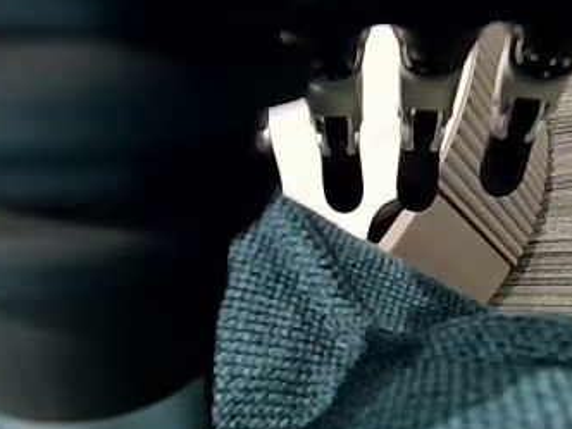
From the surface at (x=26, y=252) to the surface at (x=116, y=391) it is 0.019m.
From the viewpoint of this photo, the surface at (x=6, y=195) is 0.055m away.
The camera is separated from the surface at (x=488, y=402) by 0.073m.
